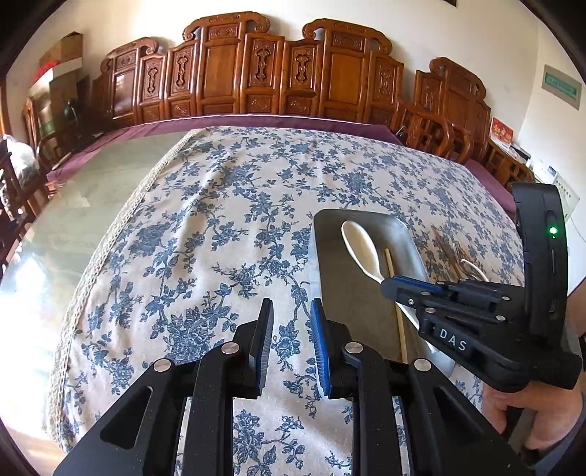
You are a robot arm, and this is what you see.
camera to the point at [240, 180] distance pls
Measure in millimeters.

392 millimeters

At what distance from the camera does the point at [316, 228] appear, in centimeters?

26.6 centimeters

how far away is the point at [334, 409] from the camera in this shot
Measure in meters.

0.165 meters

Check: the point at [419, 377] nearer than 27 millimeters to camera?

no

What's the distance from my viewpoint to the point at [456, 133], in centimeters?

72.4 centimeters

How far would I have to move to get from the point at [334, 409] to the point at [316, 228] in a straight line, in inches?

7.8 inches

